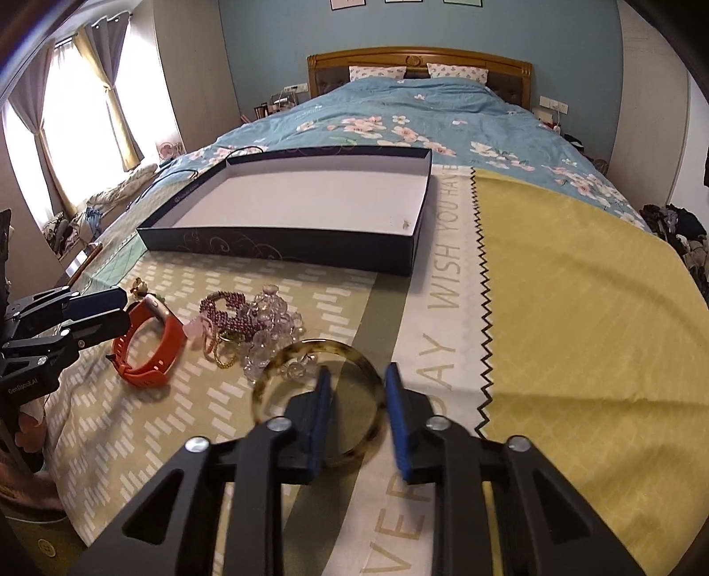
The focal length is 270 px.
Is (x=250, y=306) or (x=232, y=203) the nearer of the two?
(x=250, y=306)

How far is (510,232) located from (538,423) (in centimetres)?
16.0

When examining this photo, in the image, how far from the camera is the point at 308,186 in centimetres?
28.1

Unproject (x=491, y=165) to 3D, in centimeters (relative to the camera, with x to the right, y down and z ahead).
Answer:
(31.0, -32.4, 50.7)

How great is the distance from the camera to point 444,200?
239mm

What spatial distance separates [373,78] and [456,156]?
1.563 m

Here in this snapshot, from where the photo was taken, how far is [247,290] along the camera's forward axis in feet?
0.599

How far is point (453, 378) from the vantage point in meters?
0.125

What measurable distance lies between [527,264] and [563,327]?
5.9 cm

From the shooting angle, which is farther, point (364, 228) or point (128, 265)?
point (128, 265)

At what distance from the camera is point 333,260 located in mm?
183

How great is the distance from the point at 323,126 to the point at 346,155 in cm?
46.0

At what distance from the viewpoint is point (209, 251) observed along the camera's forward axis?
21.4 centimetres

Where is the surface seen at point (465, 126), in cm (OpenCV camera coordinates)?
(41.2, -67.7, 79.6)

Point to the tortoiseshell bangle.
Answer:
(310, 346)

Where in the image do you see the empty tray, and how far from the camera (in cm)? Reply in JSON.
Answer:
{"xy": [284, 253], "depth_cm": 19.1}

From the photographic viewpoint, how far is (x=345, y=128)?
601mm

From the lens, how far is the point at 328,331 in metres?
0.153

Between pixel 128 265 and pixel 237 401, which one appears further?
pixel 128 265
